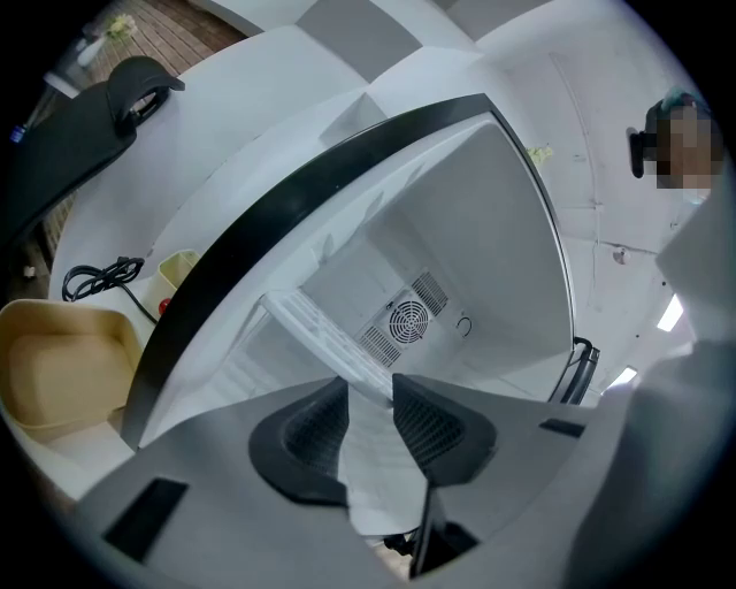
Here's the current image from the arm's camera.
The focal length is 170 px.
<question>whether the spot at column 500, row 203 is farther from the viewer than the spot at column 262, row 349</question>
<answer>No</answer>
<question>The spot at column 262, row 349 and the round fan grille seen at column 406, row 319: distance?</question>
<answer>0.255 meters</answer>
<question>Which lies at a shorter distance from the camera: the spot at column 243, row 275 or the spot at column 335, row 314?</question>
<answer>The spot at column 243, row 275</answer>
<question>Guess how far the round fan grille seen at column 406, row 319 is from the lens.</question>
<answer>0.305 meters</answer>
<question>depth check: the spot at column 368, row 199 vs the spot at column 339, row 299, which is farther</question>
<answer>The spot at column 339, row 299</answer>
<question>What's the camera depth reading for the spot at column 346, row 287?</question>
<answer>0.276 meters</answer>
